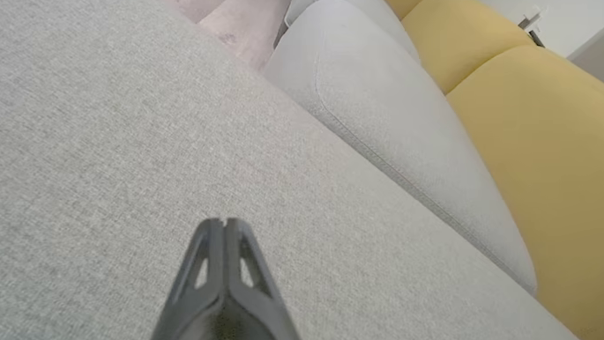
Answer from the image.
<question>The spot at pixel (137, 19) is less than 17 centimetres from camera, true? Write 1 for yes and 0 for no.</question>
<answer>0</answer>
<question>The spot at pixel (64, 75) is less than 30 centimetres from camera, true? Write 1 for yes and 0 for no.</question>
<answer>1</answer>
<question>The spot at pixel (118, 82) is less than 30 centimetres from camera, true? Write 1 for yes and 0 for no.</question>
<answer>1</answer>
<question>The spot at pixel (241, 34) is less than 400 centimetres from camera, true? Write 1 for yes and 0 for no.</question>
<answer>1</answer>
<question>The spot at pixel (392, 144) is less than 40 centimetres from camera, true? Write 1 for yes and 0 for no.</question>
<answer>0</answer>
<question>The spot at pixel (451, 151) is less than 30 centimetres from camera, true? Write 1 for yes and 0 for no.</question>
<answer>0</answer>
